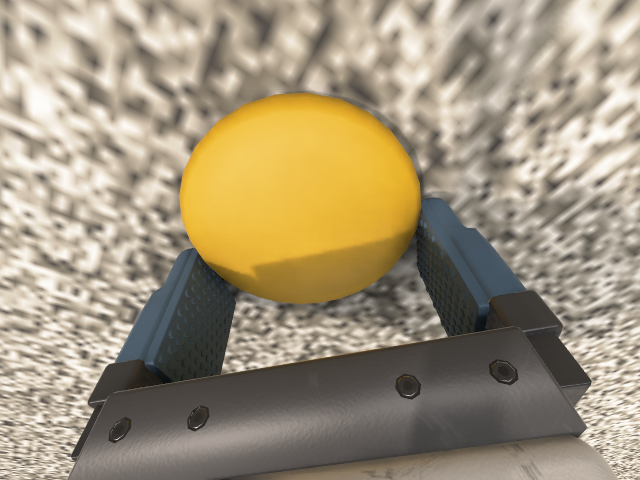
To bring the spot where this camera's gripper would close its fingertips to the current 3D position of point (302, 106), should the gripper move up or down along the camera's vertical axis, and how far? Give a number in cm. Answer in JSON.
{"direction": "up", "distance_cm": 4.6}

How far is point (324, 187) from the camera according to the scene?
3.74 inches

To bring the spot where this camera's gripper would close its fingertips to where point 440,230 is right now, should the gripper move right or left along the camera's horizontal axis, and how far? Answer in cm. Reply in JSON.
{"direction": "right", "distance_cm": 4.2}

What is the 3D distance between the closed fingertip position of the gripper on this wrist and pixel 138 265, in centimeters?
8.2

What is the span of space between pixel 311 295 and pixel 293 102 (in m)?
0.08

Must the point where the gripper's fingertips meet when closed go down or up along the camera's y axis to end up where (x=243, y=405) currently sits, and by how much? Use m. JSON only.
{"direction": "down", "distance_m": 0.026}

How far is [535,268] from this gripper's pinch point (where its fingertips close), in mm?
111

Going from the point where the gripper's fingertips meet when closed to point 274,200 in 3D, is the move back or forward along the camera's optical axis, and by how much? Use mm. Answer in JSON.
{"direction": "back", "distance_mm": 34}

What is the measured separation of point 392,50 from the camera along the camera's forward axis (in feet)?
0.29

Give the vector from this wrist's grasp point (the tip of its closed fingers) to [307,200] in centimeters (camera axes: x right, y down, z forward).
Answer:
(-0.2, -2.1, -3.4)

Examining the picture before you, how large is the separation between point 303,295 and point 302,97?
0.08 m

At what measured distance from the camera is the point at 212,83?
0.09 metres

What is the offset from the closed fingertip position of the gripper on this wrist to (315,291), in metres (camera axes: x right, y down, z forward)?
(0.000, 0.014, -0.006)

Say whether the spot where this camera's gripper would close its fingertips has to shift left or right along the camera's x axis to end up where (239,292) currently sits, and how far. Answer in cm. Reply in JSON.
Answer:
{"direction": "left", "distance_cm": 3.9}

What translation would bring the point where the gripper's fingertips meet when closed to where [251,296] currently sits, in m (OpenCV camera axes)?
(-0.033, 0.021, 0.022)

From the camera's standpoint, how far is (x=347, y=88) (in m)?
0.09

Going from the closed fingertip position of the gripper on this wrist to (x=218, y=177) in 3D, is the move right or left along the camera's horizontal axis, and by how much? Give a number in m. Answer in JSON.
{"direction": "left", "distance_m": 0.030}

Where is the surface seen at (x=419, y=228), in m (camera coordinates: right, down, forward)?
(0.039, -0.004, 0.116)

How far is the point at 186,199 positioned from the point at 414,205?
7.9 cm

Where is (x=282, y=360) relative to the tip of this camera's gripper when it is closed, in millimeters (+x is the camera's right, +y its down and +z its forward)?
(-22, 70, 61)
